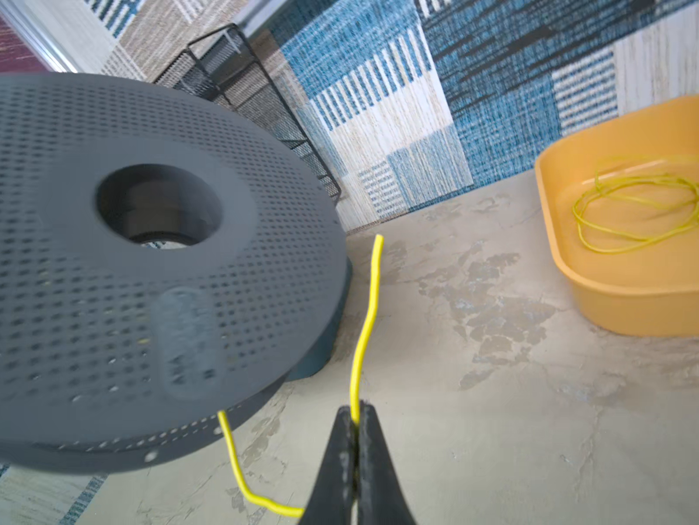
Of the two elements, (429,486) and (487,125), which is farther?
(487,125)

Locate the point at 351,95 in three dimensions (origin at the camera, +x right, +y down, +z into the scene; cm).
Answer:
(0.3, -27.3, 51.1)

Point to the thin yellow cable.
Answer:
(370, 319)

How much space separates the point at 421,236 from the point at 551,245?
0.25m

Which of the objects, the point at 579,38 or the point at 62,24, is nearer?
the point at 579,38

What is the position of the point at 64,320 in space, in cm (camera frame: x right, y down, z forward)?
(-10.2, 1.9, 10.8)

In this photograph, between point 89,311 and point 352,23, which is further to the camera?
point 352,23

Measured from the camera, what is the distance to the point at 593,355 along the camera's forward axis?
0.772 ft

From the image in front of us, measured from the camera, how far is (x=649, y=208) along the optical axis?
0.30 m

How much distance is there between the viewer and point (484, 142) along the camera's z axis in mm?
493

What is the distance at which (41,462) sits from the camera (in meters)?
0.12

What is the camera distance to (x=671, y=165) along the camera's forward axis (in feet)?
1.03

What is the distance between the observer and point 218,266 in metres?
0.15

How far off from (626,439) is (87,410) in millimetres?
292

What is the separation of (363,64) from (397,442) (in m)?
0.50

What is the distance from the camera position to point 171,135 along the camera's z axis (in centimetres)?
18.0

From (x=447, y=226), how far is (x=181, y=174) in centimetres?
39.1

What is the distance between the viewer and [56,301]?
11.0 centimetres
